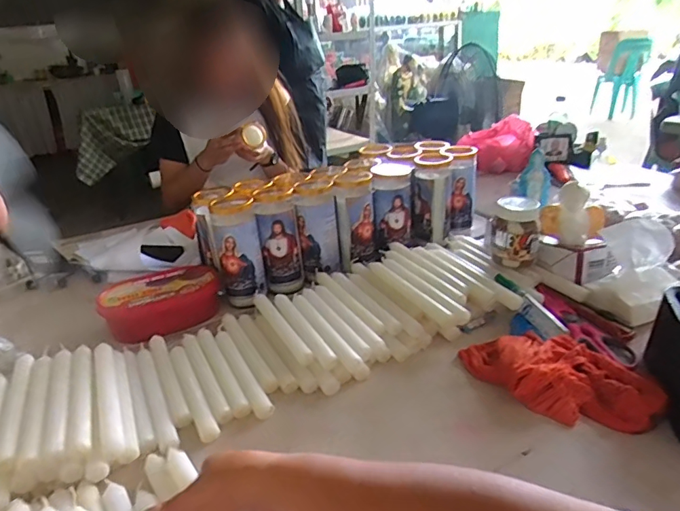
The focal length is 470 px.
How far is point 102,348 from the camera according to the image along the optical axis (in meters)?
0.655

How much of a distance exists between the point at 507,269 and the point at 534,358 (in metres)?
0.248

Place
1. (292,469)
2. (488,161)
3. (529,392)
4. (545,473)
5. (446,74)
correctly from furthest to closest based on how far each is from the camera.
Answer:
(446,74) > (488,161) > (529,392) > (545,473) > (292,469)

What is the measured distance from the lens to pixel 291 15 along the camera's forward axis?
6.721 feet

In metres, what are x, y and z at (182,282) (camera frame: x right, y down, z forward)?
(-0.272, 0.046, 0.819)

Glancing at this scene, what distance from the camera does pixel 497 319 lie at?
0.754m

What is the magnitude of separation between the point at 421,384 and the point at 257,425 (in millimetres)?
212

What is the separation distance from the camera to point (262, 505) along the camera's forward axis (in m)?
0.361

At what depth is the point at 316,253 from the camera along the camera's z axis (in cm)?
86.5

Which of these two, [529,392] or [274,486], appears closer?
[274,486]

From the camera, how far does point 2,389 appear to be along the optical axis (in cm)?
59.0

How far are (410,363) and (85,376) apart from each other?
423 mm

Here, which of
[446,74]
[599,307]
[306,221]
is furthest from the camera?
[446,74]

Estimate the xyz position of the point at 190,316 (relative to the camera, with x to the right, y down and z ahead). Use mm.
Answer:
(-243, 99, 768)

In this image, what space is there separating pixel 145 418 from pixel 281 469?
0.280m

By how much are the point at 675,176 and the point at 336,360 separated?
119.4 cm

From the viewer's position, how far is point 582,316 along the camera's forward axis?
73.8 cm

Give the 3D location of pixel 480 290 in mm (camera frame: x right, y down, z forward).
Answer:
(215, 54, 727)

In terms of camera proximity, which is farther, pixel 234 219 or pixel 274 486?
pixel 234 219

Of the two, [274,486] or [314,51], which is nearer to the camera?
[274,486]

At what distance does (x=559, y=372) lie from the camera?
55.7 centimetres

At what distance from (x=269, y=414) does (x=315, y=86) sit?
184.1 cm

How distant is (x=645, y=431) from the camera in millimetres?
519
